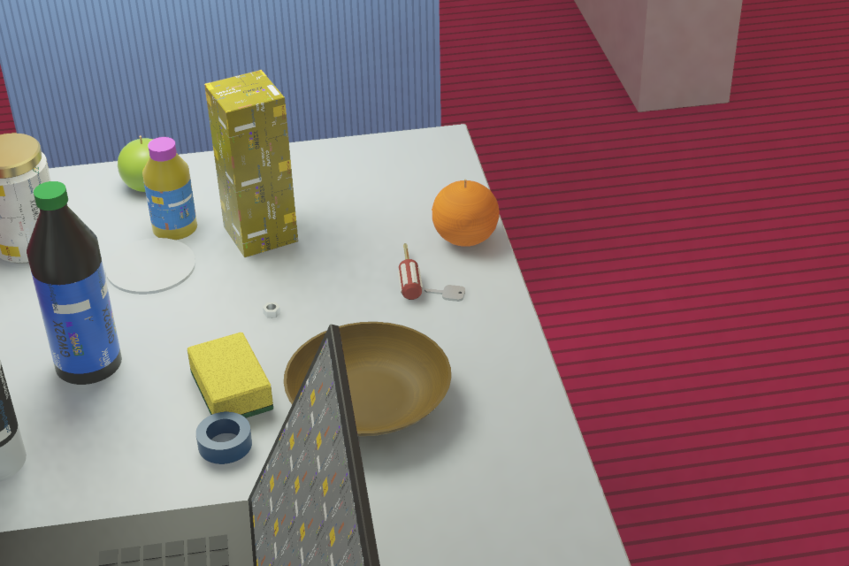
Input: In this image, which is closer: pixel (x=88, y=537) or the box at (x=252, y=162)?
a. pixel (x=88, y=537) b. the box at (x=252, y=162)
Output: a.
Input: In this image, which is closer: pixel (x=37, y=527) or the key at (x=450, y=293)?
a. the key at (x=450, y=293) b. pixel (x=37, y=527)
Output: b.
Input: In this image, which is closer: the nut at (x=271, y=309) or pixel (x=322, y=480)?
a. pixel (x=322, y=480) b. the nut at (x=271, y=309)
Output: a.
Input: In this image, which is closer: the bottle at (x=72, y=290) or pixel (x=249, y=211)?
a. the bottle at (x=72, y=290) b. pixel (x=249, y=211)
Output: a.
